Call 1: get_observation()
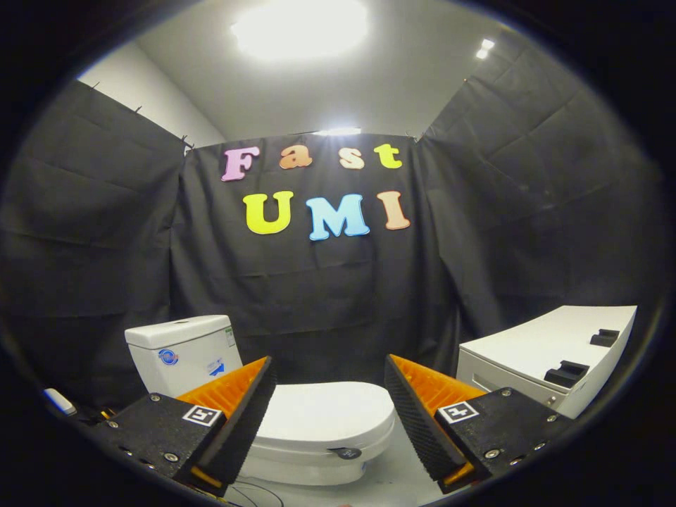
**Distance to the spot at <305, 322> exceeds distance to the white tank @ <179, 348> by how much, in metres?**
0.86

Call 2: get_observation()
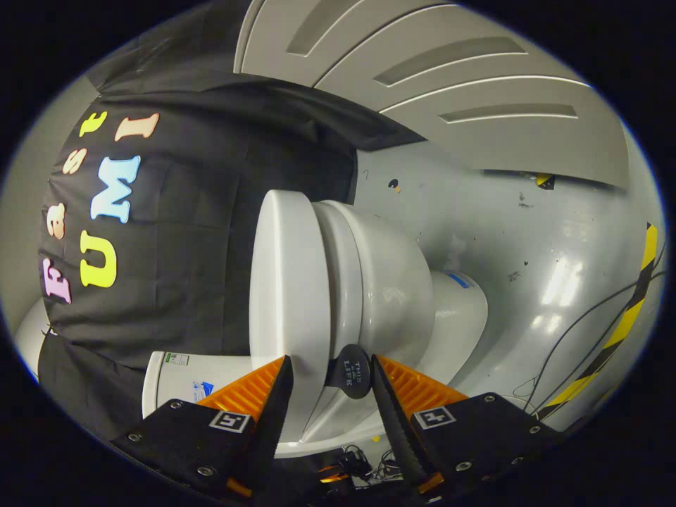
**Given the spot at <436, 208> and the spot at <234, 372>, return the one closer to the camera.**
spot at <234, 372>

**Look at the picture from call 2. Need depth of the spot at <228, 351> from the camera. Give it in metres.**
1.08

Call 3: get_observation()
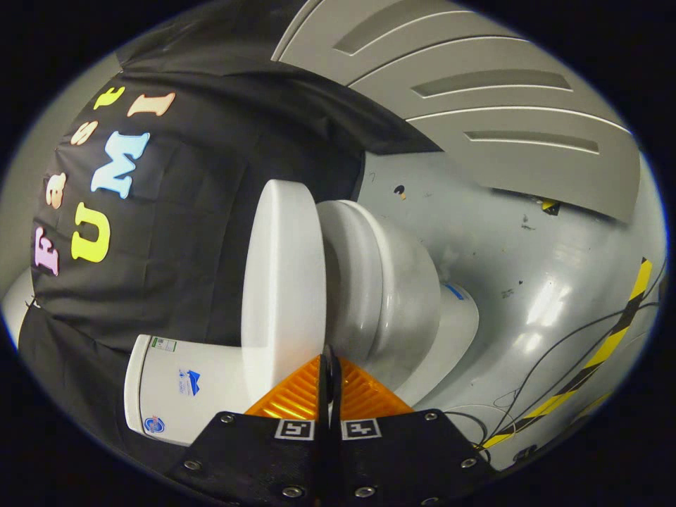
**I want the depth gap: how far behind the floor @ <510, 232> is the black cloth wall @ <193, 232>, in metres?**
0.44

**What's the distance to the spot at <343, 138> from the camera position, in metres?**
1.03

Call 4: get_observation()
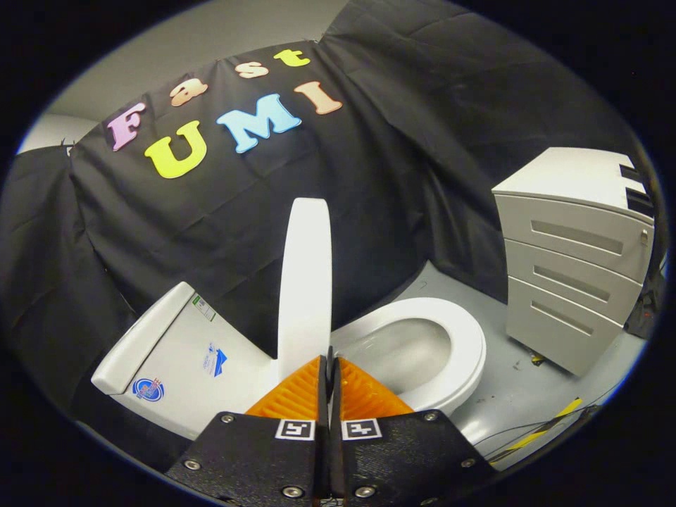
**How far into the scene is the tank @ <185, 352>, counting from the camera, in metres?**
0.29

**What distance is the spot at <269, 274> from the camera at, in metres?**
1.11

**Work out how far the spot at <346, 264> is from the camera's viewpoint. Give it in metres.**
1.22

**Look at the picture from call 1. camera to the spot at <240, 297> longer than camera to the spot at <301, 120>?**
Nope.

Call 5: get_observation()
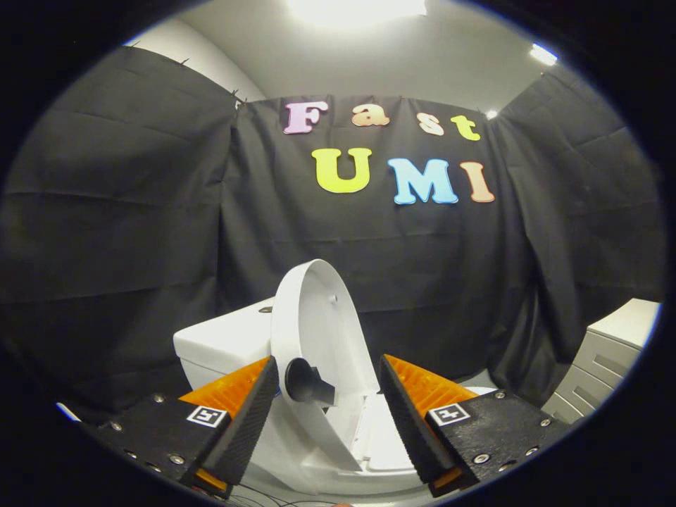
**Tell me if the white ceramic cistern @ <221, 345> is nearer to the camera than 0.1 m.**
Nope.

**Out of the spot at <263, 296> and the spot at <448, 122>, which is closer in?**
spot at <263, 296>

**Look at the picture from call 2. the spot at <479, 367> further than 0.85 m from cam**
Nope.

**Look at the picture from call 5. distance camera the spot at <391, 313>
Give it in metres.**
1.10

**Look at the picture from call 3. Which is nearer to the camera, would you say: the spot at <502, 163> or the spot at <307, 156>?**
spot at <502, 163>

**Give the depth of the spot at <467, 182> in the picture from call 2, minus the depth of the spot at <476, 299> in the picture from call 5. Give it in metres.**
-0.49

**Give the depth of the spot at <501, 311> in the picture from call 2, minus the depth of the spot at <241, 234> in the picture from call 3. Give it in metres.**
-0.61

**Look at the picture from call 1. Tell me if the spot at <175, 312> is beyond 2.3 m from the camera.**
Nope.

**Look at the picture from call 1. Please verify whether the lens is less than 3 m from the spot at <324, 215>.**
Yep.

